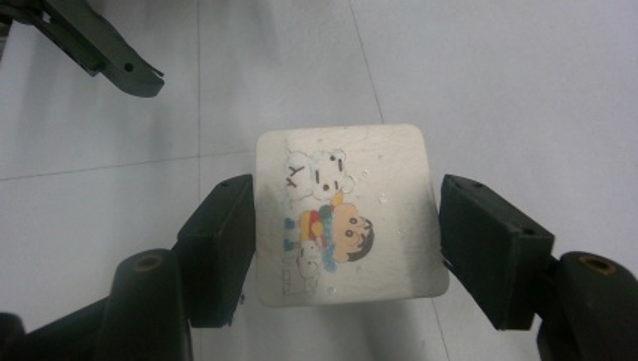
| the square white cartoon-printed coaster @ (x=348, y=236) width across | 5 centimetres |
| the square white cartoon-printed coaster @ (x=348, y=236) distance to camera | 9 centimetres |
